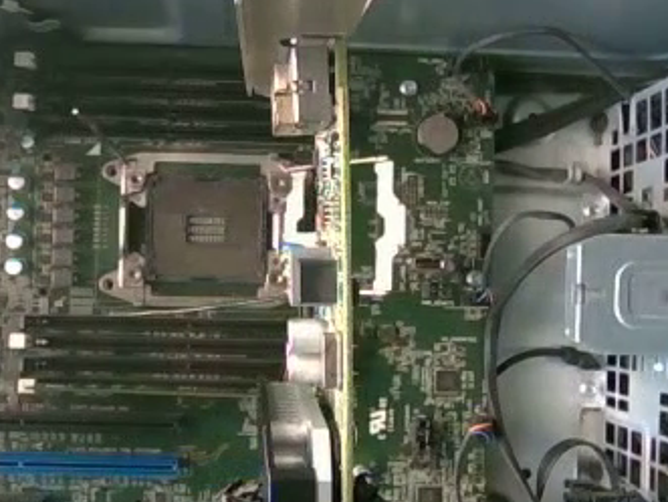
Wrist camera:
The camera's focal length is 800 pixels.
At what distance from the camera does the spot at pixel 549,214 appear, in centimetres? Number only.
37.0
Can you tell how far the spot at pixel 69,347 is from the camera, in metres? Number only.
0.375
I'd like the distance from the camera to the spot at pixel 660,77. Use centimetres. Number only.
41.2
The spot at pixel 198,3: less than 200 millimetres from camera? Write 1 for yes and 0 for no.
0
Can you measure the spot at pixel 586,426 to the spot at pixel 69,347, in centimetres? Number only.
26.8
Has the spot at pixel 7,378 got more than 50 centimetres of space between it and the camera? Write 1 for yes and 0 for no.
0
